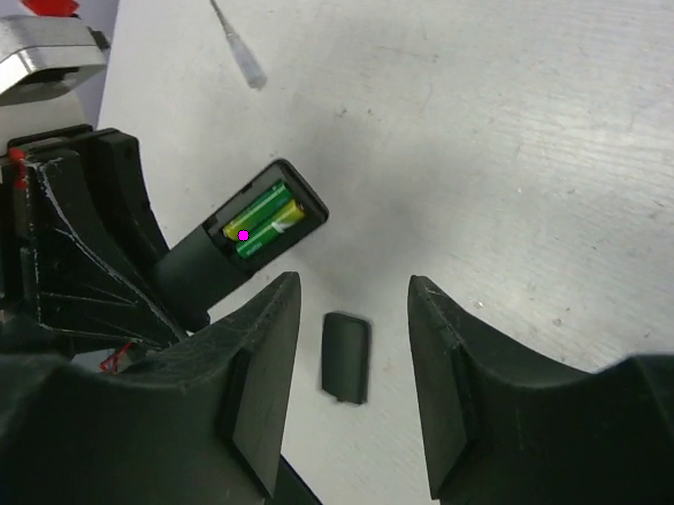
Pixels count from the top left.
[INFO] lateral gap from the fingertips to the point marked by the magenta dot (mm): left: 54
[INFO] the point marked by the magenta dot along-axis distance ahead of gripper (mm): 56
